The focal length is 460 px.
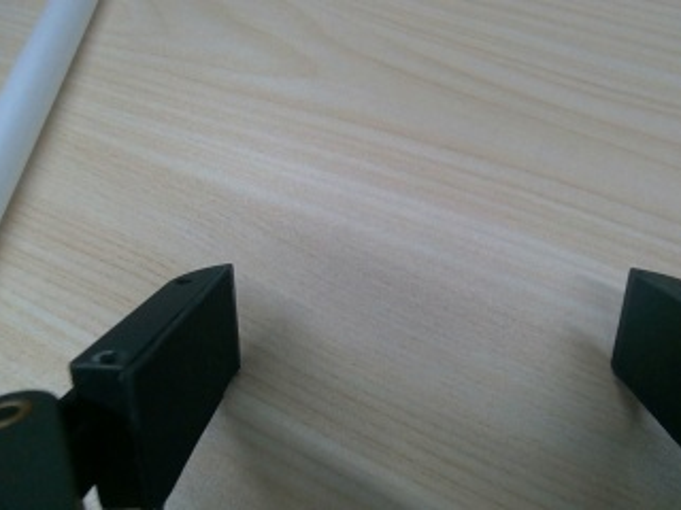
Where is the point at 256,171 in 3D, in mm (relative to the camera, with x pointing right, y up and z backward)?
(-23, 23, -129)

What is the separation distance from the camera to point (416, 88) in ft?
0.46

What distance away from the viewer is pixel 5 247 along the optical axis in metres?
0.12

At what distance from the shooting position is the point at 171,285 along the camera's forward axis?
7.9cm

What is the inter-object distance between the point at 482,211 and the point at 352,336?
0.05 metres

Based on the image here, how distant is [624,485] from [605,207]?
0.07 meters

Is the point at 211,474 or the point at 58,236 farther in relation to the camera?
the point at 58,236

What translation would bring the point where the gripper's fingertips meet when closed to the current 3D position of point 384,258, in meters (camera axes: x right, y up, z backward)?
(-0.008, 0.006, -0.003)

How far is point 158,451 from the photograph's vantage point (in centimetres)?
6.4

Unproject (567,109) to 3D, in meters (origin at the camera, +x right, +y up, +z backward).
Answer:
(0.068, 0.044, -0.133)

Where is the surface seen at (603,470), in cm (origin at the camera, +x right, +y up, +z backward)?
(5.3, -4.4, -8.9)

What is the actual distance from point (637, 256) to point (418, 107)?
0.07 meters

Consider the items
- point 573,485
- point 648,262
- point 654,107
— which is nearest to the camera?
point 573,485

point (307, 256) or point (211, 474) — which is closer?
point (211, 474)

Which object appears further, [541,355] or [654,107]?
[654,107]

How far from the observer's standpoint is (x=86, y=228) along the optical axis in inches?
4.84

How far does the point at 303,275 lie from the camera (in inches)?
4.46

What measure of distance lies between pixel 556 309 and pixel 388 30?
0.350 ft

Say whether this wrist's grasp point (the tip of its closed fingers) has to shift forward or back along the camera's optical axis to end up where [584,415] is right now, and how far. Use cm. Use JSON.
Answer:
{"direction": "back", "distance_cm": 1.8}

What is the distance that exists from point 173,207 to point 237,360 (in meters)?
0.05

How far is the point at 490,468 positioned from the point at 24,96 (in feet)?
0.51

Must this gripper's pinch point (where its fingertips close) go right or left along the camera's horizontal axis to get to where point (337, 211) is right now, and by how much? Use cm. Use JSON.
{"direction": "left", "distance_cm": 1.9}

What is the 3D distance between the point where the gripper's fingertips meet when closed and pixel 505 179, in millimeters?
40

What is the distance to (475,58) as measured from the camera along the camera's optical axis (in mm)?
146

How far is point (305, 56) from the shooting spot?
0.494 ft

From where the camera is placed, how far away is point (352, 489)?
3.58 inches

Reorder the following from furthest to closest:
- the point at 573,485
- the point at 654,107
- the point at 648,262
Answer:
the point at 654,107
the point at 648,262
the point at 573,485
